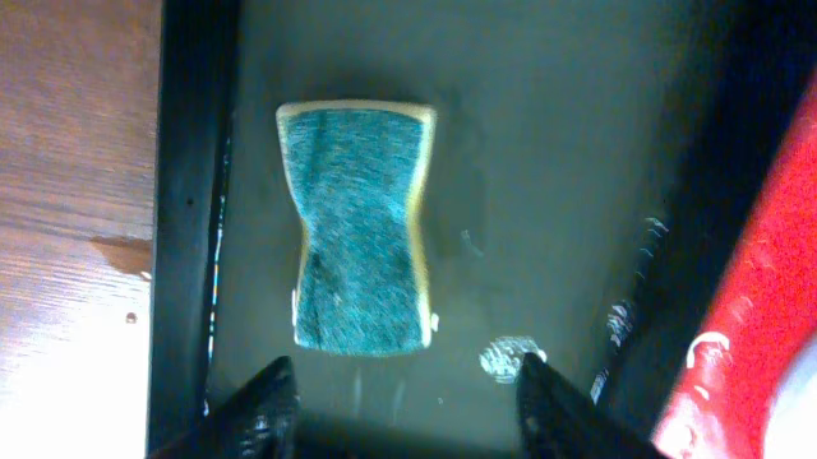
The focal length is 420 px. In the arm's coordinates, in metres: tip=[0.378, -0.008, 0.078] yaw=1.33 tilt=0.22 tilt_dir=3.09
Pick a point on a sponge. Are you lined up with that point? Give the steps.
Sponge: at (355, 142)
Going straight down, the gripper lands at: (415, 281)
Error right in the image ≈ -0.020 m
Error up in the image ≈ 0.052 m
Image right, in the arm's axes = (cos(yaw), sin(yaw)) = (cos(1.33), sin(1.33)) = (0.238, 0.971)
Image up, in the arm's axes = (-sin(yaw), cos(yaw)) = (-0.971, 0.238)
Move = error right × image right + error up × image up = -0.020 × (0.238, 0.971) + 0.052 × (-0.971, 0.238) = (-0.055, -0.007) m
New position = tip + move = (0.378, -0.008) + (-0.055, -0.007) = (0.323, -0.015) m
Length of the move = √((-0.055)² + (-0.007)²) = 0.055 m
Lined up (within 0.02 m)? 0.055 ≥ 0.02, so no
